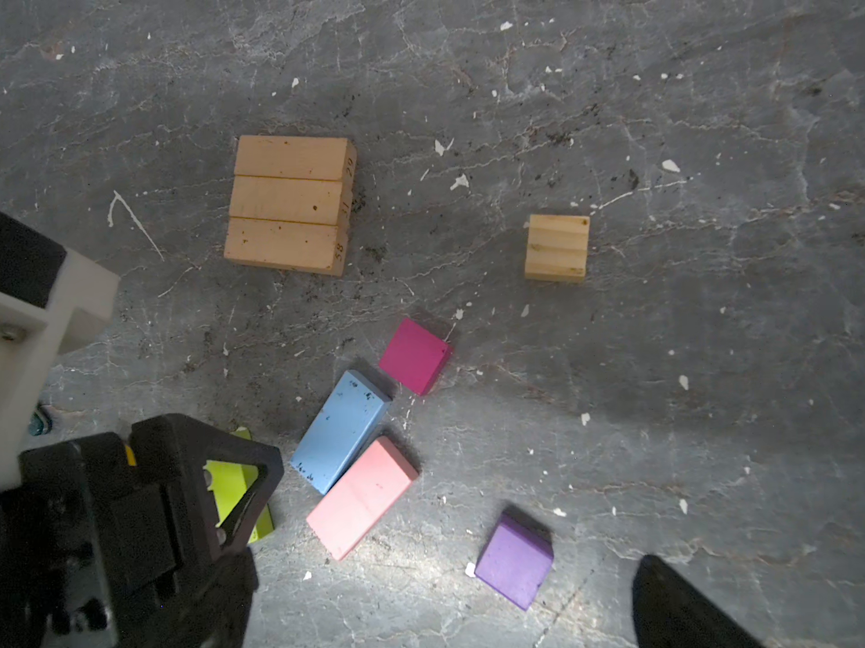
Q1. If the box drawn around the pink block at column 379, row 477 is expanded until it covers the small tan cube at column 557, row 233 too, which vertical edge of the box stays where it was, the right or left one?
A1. Left

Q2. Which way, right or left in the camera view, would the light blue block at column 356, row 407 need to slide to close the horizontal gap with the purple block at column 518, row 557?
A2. Right

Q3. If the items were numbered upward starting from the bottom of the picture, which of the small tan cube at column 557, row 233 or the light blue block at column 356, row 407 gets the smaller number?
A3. The light blue block

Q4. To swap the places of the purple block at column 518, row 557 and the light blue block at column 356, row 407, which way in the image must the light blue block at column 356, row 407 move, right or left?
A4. Right

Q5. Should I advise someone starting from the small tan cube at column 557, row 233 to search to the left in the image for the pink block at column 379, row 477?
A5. Yes

